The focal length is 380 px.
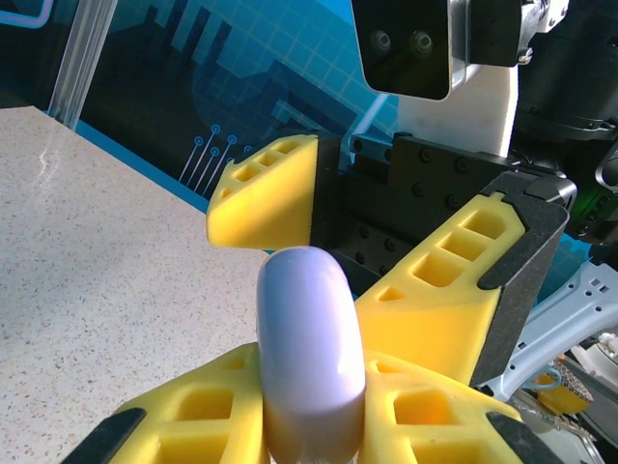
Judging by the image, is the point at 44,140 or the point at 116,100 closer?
the point at 44,140

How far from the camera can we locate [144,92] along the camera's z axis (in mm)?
703

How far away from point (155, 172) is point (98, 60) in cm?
22.4

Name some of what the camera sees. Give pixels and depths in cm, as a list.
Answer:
- closed lilac charging case (309, 348): 6.6 cm

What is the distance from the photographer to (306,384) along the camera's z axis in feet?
0.21

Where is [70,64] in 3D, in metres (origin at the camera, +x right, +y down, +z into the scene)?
(-0.430, -0.302, 0.672)

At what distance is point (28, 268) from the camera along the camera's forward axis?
40.9 centimetres

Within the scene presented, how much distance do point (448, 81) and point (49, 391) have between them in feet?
1.27

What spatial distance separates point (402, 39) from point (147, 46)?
0.69 meters

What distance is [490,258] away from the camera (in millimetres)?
98

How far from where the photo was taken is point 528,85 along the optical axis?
17.5cm

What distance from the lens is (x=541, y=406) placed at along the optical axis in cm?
83.7

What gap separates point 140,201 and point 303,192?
1.726 ft

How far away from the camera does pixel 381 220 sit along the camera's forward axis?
180 mm

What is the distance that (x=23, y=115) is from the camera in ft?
2.07

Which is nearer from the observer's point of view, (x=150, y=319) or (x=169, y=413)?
(x=169, y=413)

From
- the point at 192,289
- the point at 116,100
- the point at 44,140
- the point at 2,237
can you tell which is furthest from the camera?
the point at 116,100

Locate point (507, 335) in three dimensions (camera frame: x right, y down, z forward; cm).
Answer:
(5.7, 3.0, 10.8)
